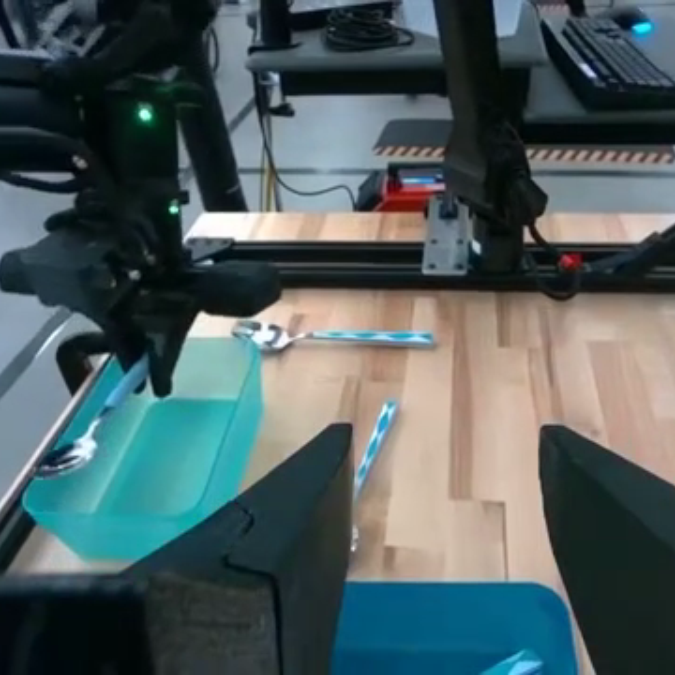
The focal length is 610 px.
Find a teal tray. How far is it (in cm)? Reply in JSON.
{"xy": [165, 471], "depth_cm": 49.9}
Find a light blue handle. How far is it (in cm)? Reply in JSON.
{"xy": [385, 419], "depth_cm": 52.4}
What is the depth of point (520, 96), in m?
0.954
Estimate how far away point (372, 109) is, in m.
3.590
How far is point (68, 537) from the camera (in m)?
0.412
